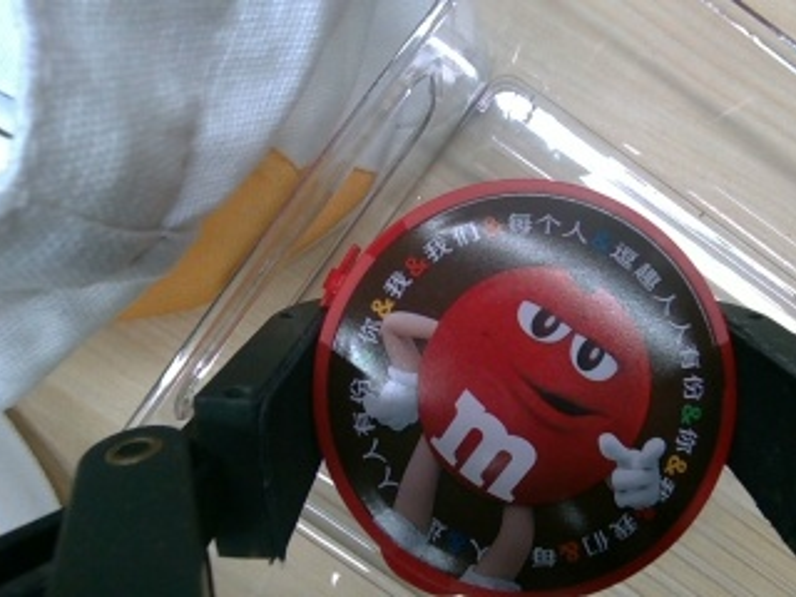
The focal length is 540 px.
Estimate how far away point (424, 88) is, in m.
0.147
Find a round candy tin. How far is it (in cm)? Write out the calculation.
Location: (523, 376)
Opposite edges: (317, 386), (732, 386)
Apparent span = 732 - 317 = 415 px
Physical span ≈ 5.6 cm
Distance = focal length × physical span / apparent span = 540 × 5.6 / 415 = 7.3 cm
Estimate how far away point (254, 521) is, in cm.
6.6
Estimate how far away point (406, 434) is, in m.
0.071
